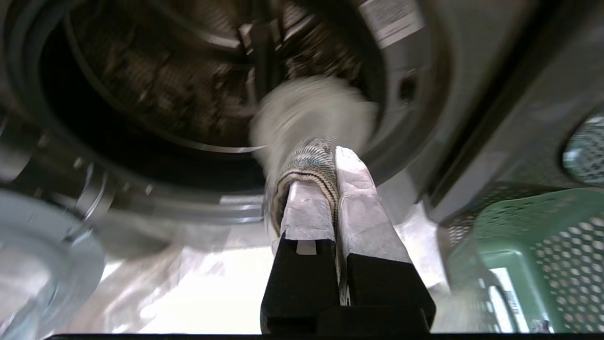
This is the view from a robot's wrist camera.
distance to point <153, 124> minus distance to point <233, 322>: -28.5 centimetres.
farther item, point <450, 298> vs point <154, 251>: Point <154, 251>.
